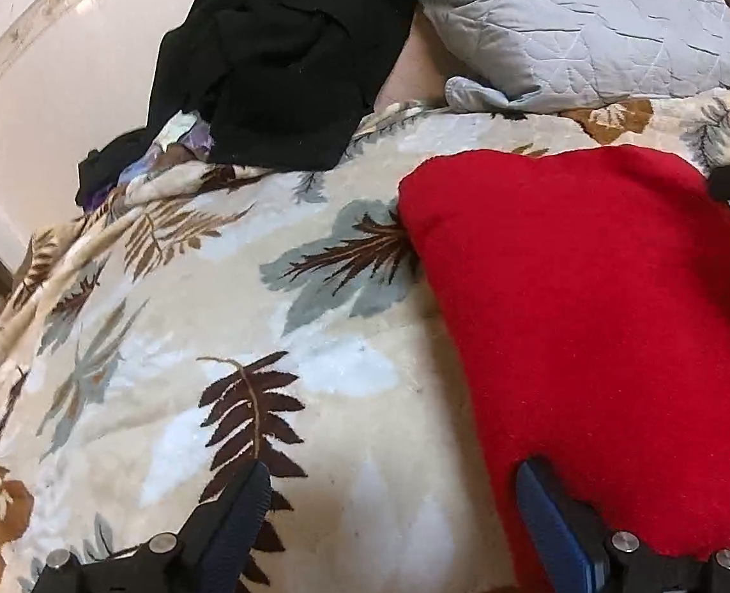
Q: the depth at the spot located at (x=615, y=329)?
A: 0.109 metres
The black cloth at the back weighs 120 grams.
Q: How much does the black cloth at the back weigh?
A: The black cloth at the back weighs 120 grams.
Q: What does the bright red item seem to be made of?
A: Soft, fuzzy fabric
Q: Is it more than 0.5 metres from the camera to the leaf-patterned blanket located at (x=200, y=336)?
A: no
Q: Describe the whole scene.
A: A bright red fabric item lies on a cream blanket printed with brown and grey leaves. Behind it are a heap of black cloth and a pale grey quilted item that looks like a pillow. The two dark fingers of a gripper reach in from the bottom of the view.
Q: Which is nearer in depth, the spot at pixel (x=234, y=539) or the spot at pixel (x=306, y=472)?
A: the spot at pixel (x=234, y=539)
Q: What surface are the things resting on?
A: They are resting on a soft blanket that seems to be spread over a bed.
